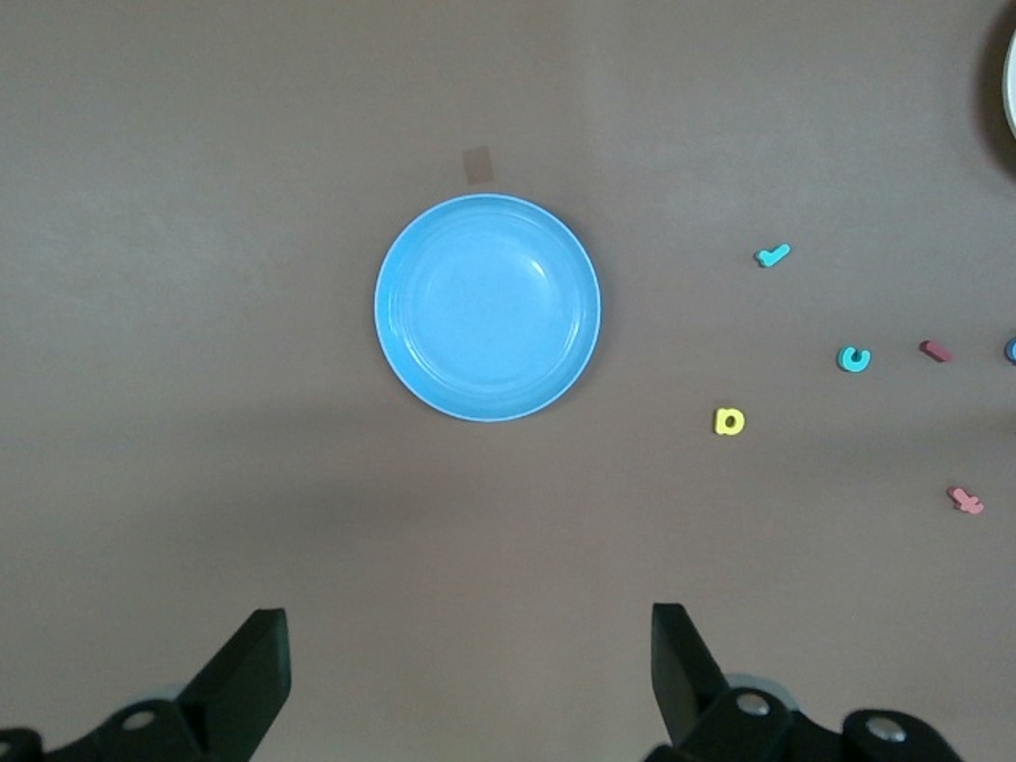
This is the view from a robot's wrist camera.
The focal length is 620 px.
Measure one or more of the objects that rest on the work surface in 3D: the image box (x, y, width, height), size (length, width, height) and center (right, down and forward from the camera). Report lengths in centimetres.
blue plate: [375, 194, 225, 228]; [19.4, 19.2, 1.8]; [-1.8, -6.4, 55.2] cm

